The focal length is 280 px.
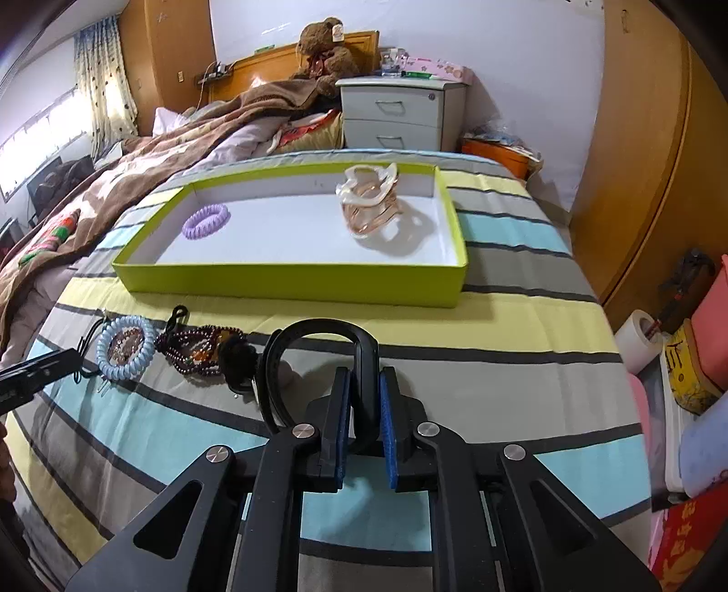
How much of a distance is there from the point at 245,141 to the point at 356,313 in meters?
0.789

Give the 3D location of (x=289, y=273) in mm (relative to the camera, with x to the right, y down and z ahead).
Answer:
(-41, -18, 155)

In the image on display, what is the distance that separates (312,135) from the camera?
0.877m

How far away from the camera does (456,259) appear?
0.159 meters

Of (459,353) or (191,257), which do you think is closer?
(459,353)

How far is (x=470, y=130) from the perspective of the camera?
1.048 m

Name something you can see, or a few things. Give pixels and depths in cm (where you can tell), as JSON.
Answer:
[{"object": "wooden wardrobe", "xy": [645, 159]}, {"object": "dark bead bracelet", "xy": [199, 350]}, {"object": "light blue coil hair tie", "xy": [122, 348]}, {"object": "tissue roll", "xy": [642, 345]}, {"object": "purple coil tie", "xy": [206, 221]}, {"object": "grey nightstand", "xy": [401, 114], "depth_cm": 80.2}]

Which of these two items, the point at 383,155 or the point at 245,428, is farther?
the point at 383,155

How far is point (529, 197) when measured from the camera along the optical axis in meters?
0.266

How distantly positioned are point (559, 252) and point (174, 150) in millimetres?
1333

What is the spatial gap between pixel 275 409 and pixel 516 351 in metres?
0.132

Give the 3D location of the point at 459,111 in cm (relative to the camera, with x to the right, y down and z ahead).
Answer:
(40.8, -81.4, 91.8)

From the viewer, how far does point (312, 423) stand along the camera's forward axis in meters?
0.085

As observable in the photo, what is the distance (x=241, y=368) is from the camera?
5.26 inches

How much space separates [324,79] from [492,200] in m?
0.991

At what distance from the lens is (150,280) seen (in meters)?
0.176

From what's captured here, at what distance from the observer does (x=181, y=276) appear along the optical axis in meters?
0.167

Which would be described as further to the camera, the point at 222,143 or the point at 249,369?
the point at 222,143
